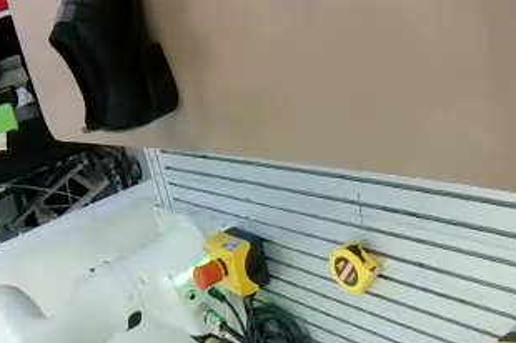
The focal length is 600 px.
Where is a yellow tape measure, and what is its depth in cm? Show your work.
Pixel: (352, 265)
Opposite edges: (335, 250), (370, 285)
Size in the image = √((370 − 335)² + (285 − 250)²) = 49 px
Real size ≈ 6.1 cm
Distance from the camera = focal length × real size / size in the image = 600 × 6.1 / 49 = 74.7 cm
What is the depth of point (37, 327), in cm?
86.8
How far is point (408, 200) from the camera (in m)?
0.62
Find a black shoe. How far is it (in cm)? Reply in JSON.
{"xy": [119, 65], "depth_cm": 57.8}
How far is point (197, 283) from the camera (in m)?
0.89
